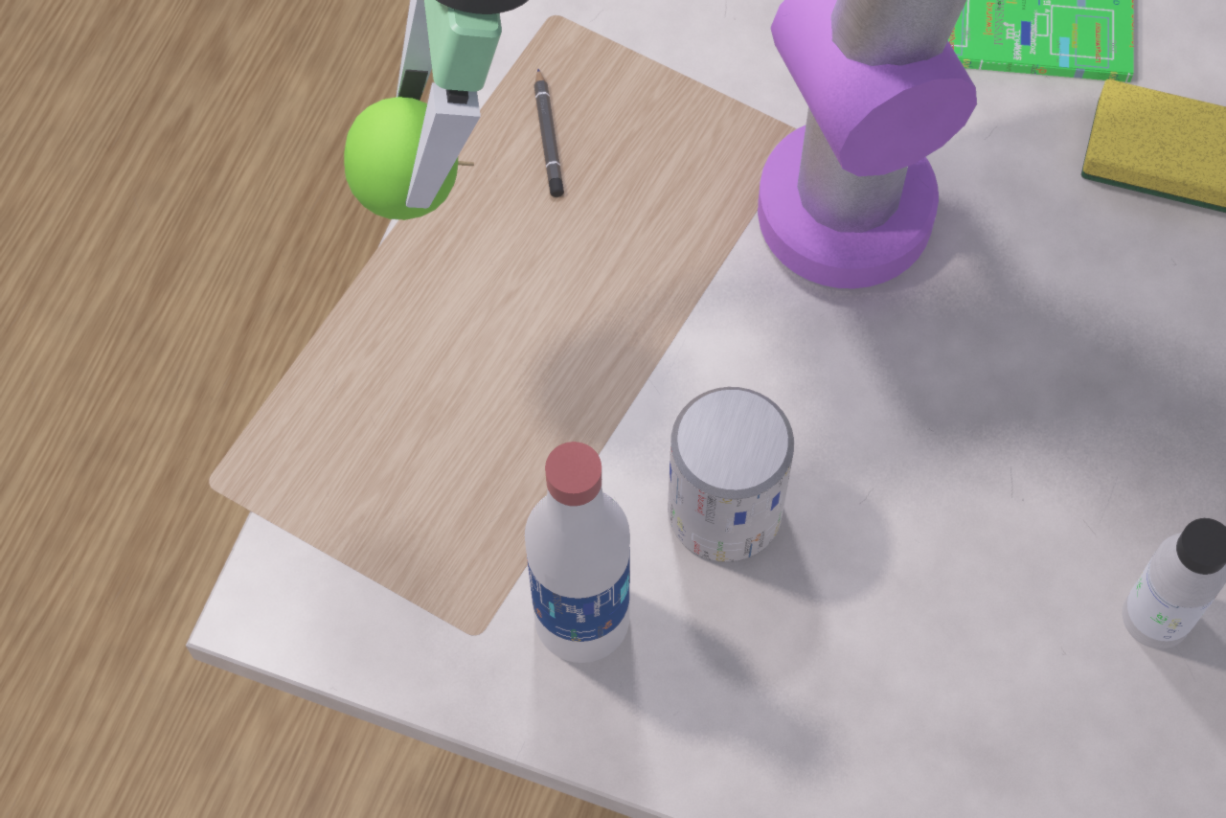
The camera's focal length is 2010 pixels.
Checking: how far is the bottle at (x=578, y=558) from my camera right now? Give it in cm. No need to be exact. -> 112 centimetres
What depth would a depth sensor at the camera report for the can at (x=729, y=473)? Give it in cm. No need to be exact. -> 119 centimetres
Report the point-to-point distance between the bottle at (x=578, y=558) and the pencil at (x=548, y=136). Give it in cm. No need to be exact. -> 41 centimetres
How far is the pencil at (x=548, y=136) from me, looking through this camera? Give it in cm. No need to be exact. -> 142 centimetres
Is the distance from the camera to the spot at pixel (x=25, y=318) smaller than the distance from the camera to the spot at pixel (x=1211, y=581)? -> no
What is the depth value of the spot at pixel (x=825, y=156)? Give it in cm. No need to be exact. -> 128 centimetres
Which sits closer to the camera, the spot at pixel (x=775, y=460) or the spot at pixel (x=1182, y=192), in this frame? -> the spot at pixel (x=775, y=460)
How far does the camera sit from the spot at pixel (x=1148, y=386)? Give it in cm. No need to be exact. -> 134 centimetres
